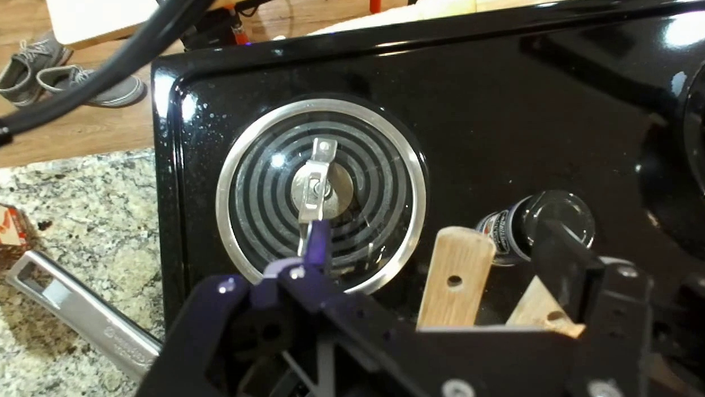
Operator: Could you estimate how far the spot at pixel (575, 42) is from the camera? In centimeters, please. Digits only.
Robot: 39.1
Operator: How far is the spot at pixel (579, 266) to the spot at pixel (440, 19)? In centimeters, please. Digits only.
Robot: 32.1
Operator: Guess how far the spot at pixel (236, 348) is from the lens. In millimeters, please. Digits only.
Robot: 111
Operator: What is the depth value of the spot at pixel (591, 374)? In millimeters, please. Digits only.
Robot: 72
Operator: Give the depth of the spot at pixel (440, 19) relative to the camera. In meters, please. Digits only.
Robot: 0.391
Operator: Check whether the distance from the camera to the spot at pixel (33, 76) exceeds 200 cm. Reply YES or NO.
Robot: NO
